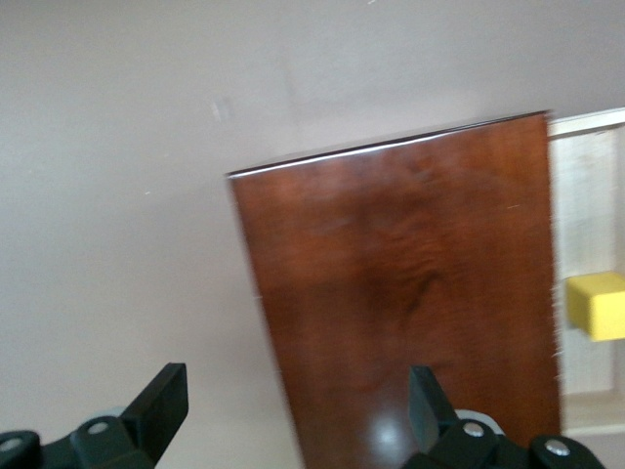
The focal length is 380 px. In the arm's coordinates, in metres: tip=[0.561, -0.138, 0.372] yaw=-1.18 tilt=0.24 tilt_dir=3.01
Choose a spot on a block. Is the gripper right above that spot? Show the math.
Block: pixel (598, 306)
Spot straight below the gripper: (327, 252)
Error right in the image ≈ 0.257 m
Error up in the image ≈ -0.066 m
Image right, in the arm's axes = (cos(yaw), sin(yaw)) = (cos(-1.18), sin(-1.18)) = (0.381, -0.925)
Image up, in the arm's axes = (-sin(yaw), cos(yaw)) = (0.925, 0.381)
Move = error right × image right + error up × image up = 0.257 × (0.381, -0.925) + (-0.066) × (0.925, 0.381) = (0.037, -0.263) m
Target = tip + move = (0.561, -0.138) + (0.037, -0.263) = (0.598, -0.401) m
Distance to move = √(0.037² + (-0.263)²) = 0.266 m
Lined up (within 0.02 m)? 0.266 ≥ 0.02, so no
